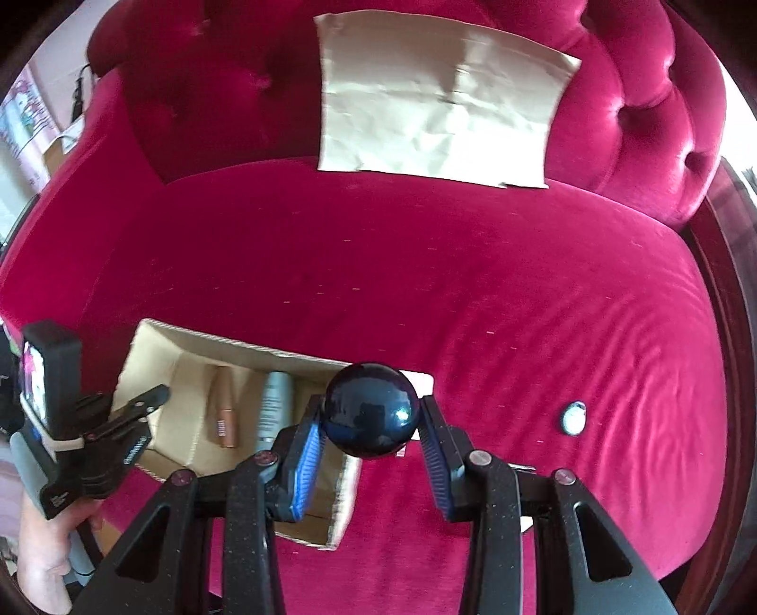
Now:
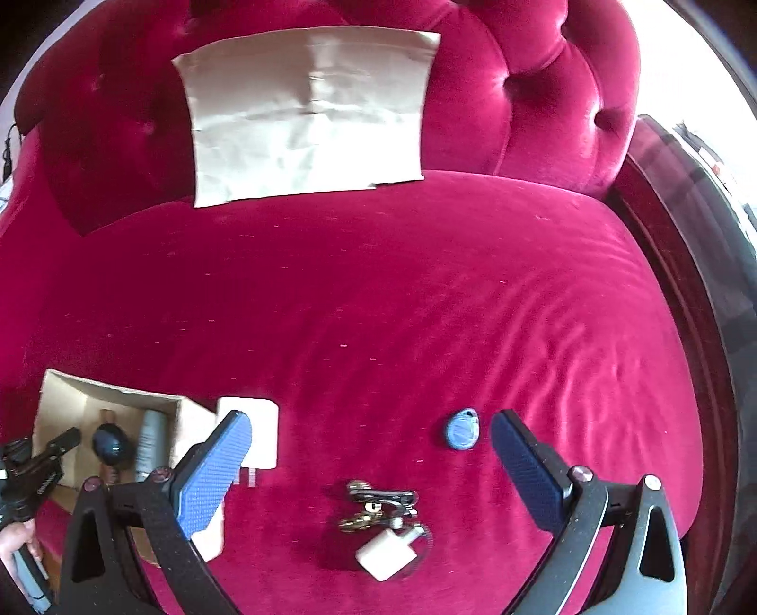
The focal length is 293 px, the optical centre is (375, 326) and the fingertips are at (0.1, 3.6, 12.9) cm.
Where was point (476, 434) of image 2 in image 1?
[582, 423]
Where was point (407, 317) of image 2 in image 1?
[539, 316]
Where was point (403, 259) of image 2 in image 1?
[534, 261]
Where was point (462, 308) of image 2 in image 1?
[580, 315]
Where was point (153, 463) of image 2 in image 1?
[279, 427]
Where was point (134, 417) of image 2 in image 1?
[254, 377]
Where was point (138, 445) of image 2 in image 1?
[260, 408]
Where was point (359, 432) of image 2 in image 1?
[498, 411]
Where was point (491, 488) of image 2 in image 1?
[584, 471]
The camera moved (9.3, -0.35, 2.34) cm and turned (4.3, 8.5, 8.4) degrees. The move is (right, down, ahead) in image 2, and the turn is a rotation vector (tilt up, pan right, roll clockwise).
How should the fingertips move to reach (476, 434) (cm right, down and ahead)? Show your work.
Match in image 1: (582, 423)
Lens distortion: too large to triangulate
Depth by eye ≈ 20.7 cm
Right of the camera ≈ 7.8 cm
Down from the camera ≈ 8.4 cm
From the fingertips = (right, down, depth) - fingertips = (7.8, 8.4, 20.7) - (0.1, 3.6, 12.9) = (7.7, 4.8, 7.8) cm
If I closed now, would that point be between the fingertips? no
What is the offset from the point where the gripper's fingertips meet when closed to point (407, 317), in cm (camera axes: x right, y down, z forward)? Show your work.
Match in image 1: (539, 316)
Lens distortion: too large to triangulate
Depth by eye ≈ 25.4 cm
Right of the camera = (x - centre x) * depth / focal length = (407 - 375) * 25.4 / 293 = 2.8 cm
Down from the camera = (y - centre y) * depth / focal length = (317 - 326) * 25.4 / 293 = -0.8 cm
From the fingertips = (right, down, depth) - fingertips = (2.8, -0.8, 25.4) - (0.1, 3.6, 12.9) = (2.7, -4.4, 12.5) cm
If I closed now, would that point be between the fingertips? no
